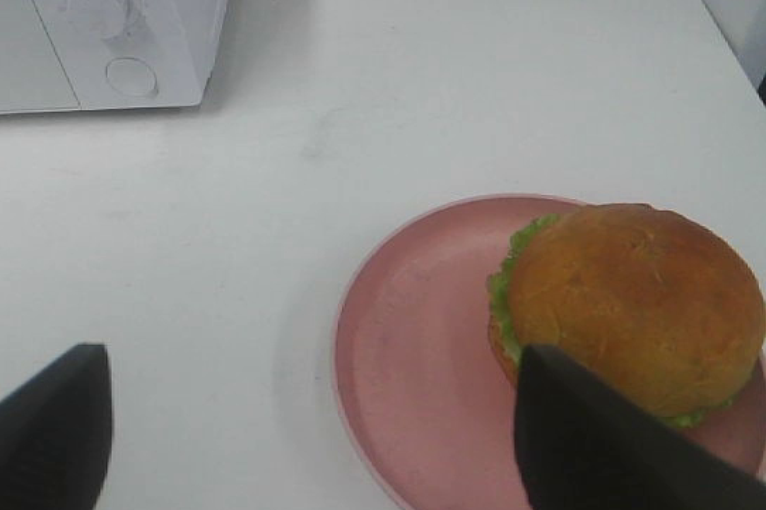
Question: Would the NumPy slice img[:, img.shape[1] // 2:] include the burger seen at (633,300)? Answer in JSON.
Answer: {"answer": "yes"}

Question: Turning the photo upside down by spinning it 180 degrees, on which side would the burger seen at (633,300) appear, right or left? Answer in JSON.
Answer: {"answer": "left"}

